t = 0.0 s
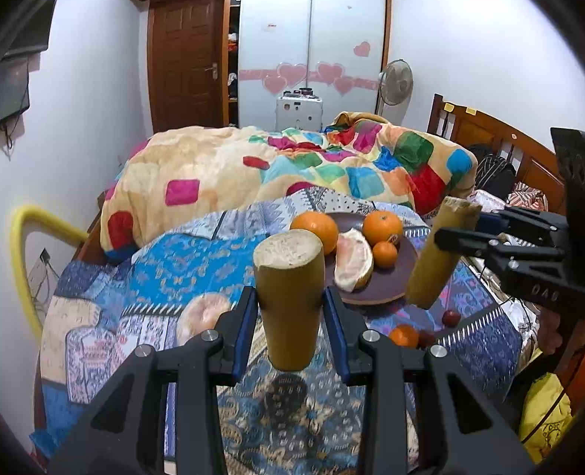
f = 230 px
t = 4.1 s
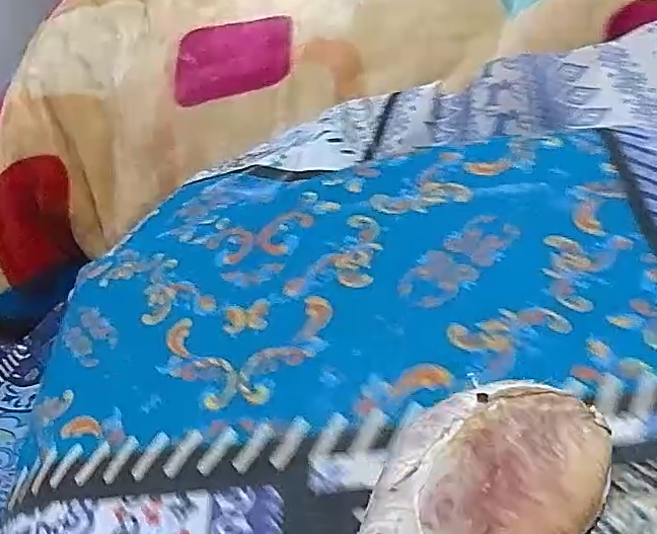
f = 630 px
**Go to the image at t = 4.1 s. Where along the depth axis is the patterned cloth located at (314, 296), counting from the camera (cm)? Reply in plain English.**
Depth: 19.2cm.

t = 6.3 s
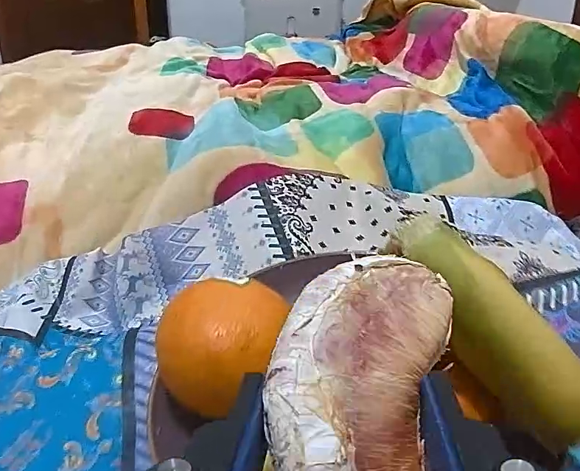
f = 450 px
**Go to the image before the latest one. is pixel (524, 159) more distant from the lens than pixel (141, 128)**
nope

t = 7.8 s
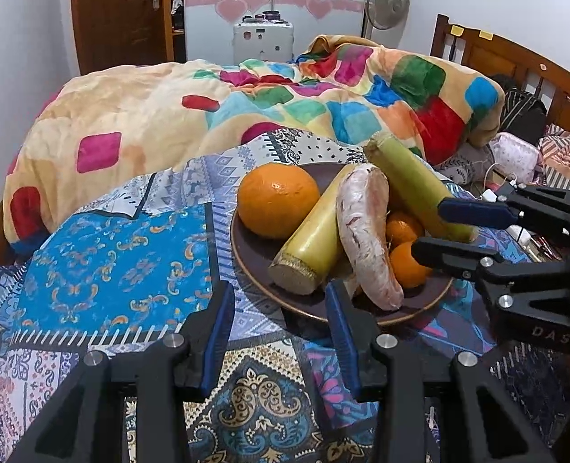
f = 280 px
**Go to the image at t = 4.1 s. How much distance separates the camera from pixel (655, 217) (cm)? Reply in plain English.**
Around 18.7cm.

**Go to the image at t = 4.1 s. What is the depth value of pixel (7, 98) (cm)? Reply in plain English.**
Close to 53.0cm.

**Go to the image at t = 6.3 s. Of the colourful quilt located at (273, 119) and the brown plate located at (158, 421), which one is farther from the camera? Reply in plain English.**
The farther one is the colourful quilt.

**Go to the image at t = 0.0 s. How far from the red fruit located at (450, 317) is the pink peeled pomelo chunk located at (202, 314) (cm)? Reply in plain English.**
My estimate is 29.8cm.

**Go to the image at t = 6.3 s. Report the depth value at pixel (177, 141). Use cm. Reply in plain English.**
The camera is 53.0cm from pixel (177, 141).

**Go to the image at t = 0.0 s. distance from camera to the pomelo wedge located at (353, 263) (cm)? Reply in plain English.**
28.5cm or so.

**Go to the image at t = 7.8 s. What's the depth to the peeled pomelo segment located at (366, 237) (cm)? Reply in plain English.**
I'd estimate 15.7cm.

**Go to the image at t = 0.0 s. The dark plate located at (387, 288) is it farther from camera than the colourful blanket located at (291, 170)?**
nope

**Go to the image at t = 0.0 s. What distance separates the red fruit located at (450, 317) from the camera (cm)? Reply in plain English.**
Roughly 22.6cm from the viewpoint.

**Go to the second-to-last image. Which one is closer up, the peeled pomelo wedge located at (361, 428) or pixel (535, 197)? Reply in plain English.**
the peeled pomelo wedge located at (361, 428)

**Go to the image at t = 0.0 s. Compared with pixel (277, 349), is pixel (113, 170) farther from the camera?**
yep

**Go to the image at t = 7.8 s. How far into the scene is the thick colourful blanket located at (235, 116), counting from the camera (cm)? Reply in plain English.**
Looks like 42.5cm.

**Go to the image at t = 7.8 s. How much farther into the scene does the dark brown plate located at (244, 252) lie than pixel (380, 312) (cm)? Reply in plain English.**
Roughly 3.6cm farther from the camera.

